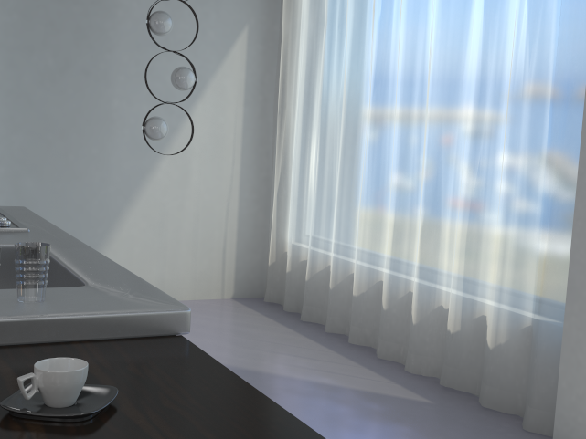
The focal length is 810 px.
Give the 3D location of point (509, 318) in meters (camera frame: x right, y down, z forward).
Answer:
(1.05, 0.48, 3.90)

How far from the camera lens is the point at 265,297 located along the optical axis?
6268 mm

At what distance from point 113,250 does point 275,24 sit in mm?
2148

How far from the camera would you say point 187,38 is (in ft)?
19.9

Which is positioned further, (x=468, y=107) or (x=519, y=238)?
(x=468, y=107)

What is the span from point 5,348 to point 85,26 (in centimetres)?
455

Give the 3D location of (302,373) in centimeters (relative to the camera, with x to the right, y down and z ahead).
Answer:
(5, 85, 448)

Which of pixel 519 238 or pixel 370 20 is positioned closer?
pixel 519 238

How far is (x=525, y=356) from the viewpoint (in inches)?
153

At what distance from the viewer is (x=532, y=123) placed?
3791 mm

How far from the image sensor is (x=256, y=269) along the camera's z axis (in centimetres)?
652

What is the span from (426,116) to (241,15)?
226 centimetres

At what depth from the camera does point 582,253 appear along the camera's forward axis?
3.40 meters

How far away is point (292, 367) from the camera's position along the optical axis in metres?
4.59

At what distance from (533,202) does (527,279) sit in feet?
1.23

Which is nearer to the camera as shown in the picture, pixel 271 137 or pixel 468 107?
pixel 468 107

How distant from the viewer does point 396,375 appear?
454 centimetres

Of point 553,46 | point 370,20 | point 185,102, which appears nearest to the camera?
point 553,46

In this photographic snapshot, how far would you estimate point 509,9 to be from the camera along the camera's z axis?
3.98 metres

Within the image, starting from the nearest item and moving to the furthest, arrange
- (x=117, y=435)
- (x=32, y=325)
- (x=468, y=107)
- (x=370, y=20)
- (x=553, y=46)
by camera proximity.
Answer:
(x=117, y=435), (x=32, y=325), (x=553, y=46), (x=468, y=107), (x=370, y=20)

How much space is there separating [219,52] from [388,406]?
3.27m

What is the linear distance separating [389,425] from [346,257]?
1.75 m

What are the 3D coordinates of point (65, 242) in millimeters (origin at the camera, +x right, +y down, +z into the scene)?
(-723, 73, 2603)
